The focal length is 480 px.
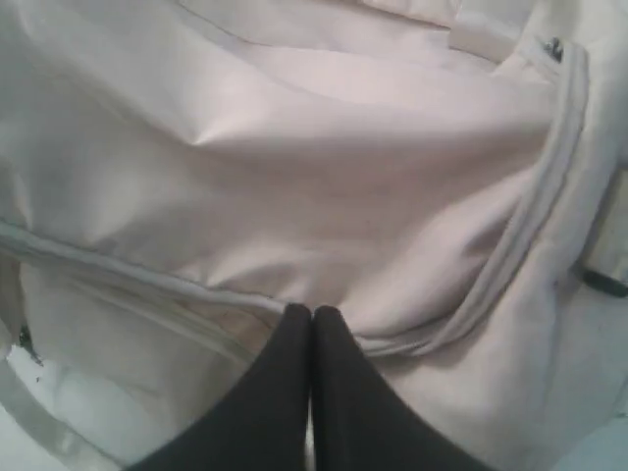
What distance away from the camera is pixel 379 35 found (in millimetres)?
294

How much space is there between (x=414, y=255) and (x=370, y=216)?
0.104ft

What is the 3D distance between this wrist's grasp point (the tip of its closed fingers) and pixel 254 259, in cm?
13.2

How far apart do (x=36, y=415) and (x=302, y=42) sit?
0.335 metres

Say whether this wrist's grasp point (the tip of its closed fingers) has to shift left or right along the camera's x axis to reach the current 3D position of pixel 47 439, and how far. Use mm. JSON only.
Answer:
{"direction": "left", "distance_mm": 195}

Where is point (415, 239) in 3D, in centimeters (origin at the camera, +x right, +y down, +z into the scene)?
(4.7, 1.1, 22.0)

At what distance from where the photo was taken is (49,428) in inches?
14.22

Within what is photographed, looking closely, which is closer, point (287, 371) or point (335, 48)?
point (287, 371)

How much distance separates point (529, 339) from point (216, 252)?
0.155 meters

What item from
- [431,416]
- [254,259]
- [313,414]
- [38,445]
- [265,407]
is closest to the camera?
[265,407]

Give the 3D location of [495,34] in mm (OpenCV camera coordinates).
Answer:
(86, -86, 231)

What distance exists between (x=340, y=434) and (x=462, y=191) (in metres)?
0.161

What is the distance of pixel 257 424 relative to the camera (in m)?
0.069

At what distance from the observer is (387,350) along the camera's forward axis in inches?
7.90

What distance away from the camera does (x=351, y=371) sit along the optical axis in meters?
0.086

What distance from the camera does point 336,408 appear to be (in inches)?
2.94

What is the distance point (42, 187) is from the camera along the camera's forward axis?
264mm

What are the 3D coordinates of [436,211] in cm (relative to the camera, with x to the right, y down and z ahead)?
(5.5, -0.2, 21.8)

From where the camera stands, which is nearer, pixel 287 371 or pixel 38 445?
pixel 287 371

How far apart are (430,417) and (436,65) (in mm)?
168

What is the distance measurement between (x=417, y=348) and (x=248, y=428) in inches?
5.50

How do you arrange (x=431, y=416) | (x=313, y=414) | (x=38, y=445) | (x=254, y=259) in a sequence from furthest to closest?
(x=38, y=445)
(x=254, y=259)
(x=431, y=416)
(x=313, y=414)

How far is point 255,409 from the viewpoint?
73 mm

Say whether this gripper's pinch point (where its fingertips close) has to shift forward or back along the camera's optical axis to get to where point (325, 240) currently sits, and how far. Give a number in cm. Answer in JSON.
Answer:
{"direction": "forward", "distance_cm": 12.3}

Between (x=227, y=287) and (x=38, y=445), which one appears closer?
(x=227, y=287)

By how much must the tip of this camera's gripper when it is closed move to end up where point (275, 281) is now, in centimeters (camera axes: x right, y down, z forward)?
(-1.9, 0.1, 12.4)

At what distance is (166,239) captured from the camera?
0.256 m
